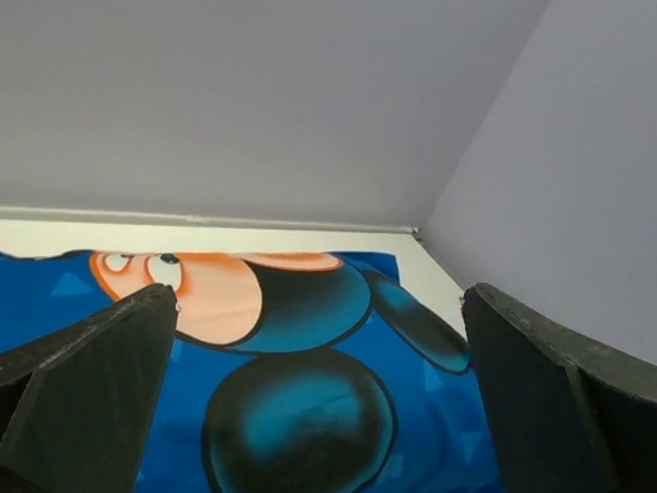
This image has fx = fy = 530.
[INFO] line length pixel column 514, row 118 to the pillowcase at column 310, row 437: 843 millimetres.
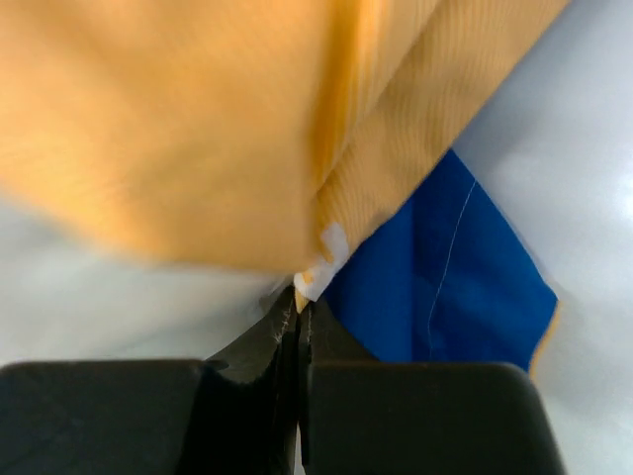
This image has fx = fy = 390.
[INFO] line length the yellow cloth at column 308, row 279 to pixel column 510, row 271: 72 millimetres.
